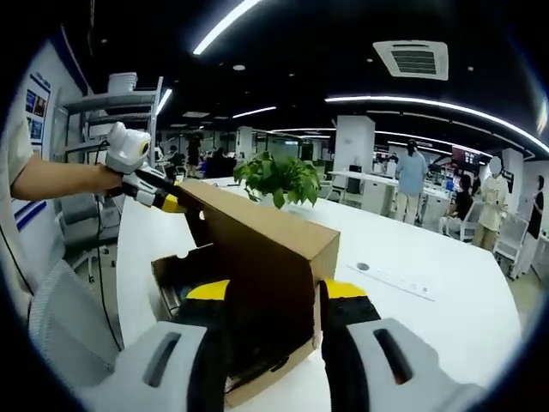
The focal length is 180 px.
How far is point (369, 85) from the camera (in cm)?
286.0
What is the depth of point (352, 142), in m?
5.123
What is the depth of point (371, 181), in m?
2.819
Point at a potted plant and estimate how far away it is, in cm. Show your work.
Position in the image: (290, 179)
Edge pixels: (234, 169), (318, 192)
Size in the image = √((318 - 234)² + (192 - 169)²) = 87 px
Real size ≈ 35.8 cm
Distance from the camera = focal length × real size / size in the image = 180 × 35.8 / 87 = 74.1 cm
